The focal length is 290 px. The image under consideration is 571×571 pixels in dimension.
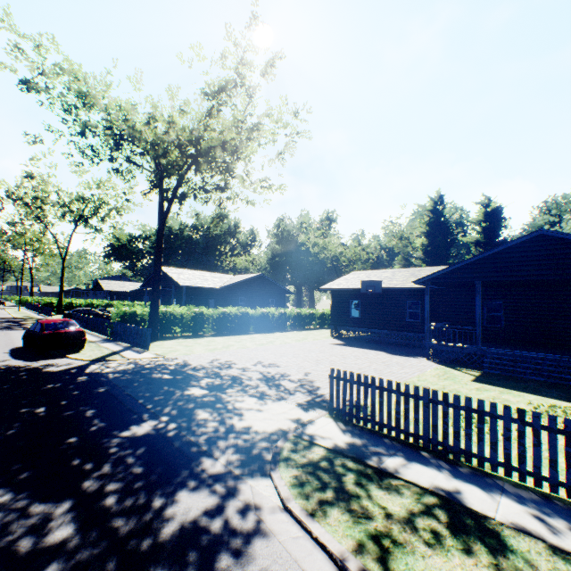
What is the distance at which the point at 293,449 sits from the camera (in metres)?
5.59

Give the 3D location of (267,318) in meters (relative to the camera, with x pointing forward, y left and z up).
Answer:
(30.45, 1.95, -3.57)

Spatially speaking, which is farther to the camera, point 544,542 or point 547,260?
point 547,260

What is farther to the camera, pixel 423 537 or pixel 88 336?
pixel 88 336

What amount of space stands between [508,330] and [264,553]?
18.8 m

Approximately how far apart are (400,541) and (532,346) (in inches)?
714

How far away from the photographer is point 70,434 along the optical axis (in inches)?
237

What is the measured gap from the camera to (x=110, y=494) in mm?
4230

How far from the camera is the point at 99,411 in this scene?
287 inches

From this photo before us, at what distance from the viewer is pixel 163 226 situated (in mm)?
21125

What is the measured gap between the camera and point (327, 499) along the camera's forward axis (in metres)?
4.18

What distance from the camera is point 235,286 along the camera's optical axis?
34.2 meters

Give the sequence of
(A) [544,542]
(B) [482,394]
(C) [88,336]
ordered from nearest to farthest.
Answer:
(A) [544,542], (B) [482,394], (C) [88,336]

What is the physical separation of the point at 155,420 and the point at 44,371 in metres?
7.41

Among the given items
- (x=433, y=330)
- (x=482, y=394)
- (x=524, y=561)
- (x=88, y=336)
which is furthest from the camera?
(x=88, y=336)

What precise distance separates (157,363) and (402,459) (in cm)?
1100

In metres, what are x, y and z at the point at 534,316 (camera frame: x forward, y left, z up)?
(17.03, -14.88, -1.84)

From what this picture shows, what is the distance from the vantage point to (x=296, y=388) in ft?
32.7

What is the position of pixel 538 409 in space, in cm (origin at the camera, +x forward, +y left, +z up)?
(870, -771, -377)

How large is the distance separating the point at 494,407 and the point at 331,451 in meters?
3.08

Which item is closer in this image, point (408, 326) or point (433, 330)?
point (433, 330)

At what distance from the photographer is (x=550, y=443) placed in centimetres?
461

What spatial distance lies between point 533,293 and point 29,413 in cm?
2363
